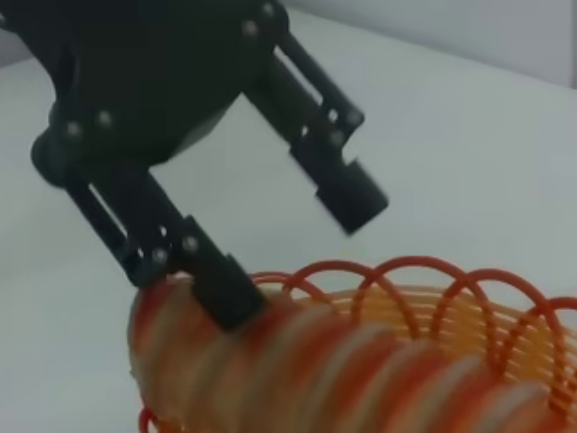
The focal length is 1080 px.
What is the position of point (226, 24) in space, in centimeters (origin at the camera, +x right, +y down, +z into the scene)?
(-1.6, -5.1, 29.0)

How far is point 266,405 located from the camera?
322 millimetres

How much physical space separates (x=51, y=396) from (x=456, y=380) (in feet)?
0.655

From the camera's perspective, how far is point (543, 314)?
0.372 meters

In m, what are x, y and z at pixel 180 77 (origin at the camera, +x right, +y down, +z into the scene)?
(-0.029, -0.037, 0.287)

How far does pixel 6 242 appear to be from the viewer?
1.978 ft

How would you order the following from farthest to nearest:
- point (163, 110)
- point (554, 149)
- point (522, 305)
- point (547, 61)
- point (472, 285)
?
point (547, 61)
point (554, 149)
point (522, 305)
point (472, 285)
point (163, 110)

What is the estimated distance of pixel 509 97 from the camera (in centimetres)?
68.9

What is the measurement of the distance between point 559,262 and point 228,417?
8.82 inches

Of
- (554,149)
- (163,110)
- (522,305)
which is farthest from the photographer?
(554,149)

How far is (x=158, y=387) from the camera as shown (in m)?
0.332

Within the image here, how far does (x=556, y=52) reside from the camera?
692mm

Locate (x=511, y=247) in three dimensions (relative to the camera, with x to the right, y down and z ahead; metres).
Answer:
(0.103, 0.015, 0.514)

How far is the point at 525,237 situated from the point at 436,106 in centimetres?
18.9

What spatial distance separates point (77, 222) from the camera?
61.4cm

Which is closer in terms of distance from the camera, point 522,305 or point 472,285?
point 472,285

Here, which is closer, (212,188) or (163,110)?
(163,110)

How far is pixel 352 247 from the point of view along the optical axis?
537 mm

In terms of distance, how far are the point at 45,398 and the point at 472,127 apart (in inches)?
12.49

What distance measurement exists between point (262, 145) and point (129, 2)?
393mm

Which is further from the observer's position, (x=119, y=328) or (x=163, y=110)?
(x=119, y=328)

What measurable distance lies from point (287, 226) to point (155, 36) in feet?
0.957

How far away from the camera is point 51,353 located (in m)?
0.486
